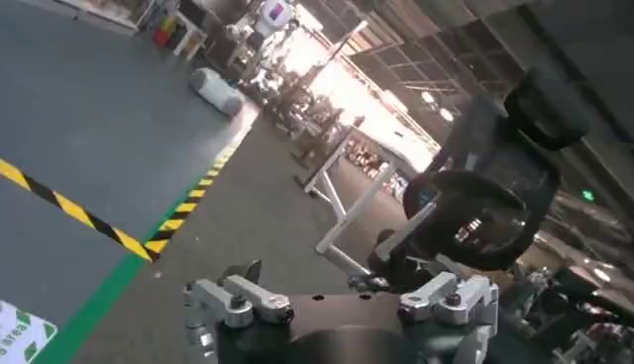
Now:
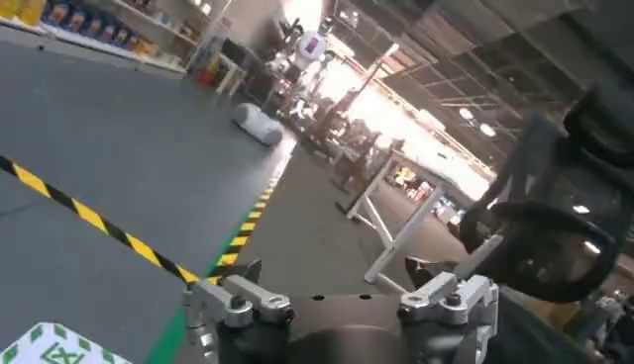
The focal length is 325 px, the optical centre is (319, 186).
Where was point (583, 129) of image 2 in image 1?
[521, 110]
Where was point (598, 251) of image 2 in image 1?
[523, 224]
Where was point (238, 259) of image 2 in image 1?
[183, 225]
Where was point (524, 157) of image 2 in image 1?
[467, 134]
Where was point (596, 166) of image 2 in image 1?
[529, 147]
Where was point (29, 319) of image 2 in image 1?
out of view
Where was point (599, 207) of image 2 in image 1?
[528, 184]
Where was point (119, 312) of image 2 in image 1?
[39, 271]
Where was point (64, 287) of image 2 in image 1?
out of view
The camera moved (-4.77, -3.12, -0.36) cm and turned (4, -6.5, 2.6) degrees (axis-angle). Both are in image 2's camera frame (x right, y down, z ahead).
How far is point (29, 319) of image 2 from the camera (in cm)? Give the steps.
Match in image 1: out of view, so can't triangulate
Estimated depth ≈ 59.0 cm
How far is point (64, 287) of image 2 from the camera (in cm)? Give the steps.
Match in image 1: out of view, so can't triangulate
Estimated depth ≈ 68.5 cm
